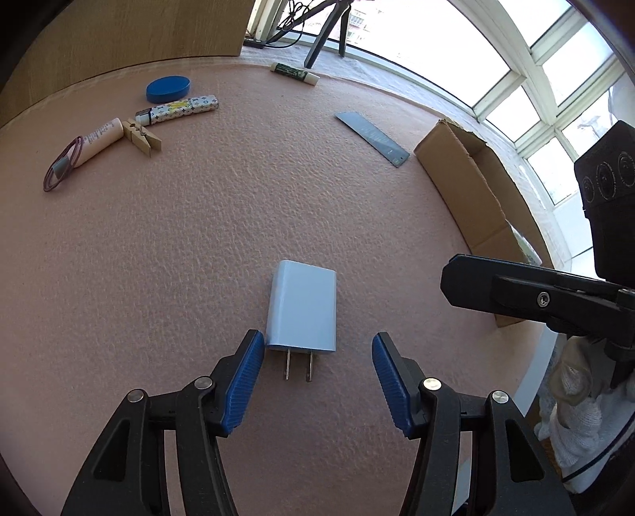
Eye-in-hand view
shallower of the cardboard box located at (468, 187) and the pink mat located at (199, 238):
the pink mat
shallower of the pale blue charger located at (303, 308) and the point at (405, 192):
the pale blue charger located at (303, 308)
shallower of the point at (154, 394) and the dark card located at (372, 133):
the point at (154, 394)
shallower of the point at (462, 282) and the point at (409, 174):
the point at (462, 282)
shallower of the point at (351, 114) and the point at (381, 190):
the point at (381, 190)
